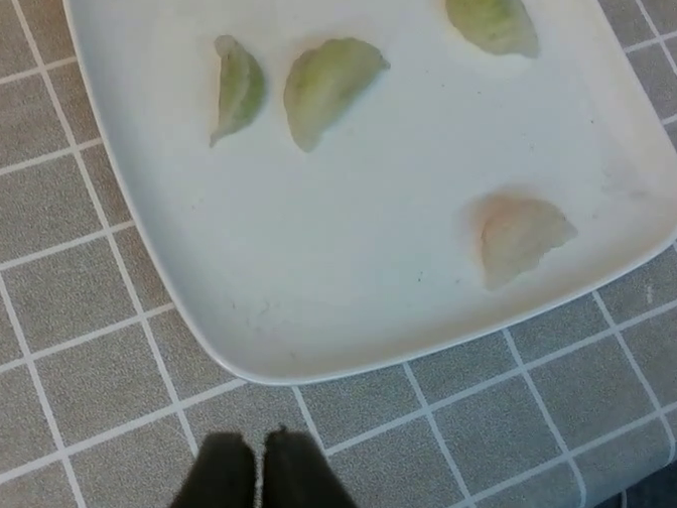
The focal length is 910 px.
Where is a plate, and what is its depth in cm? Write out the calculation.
Position in the image: (157, 150)
Edge pixels: (118, 177), (598, 2)
Span in the image = √((598 − 118)² + (177 − 2)²) = 511 px
True span ≈ 23.5 cm
Depth = focal length × true span / span in the image = 910 × 23.5 / 511 = 41.8 cm
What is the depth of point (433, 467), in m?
0.373
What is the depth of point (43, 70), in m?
0.399
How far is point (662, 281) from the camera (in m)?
0.414
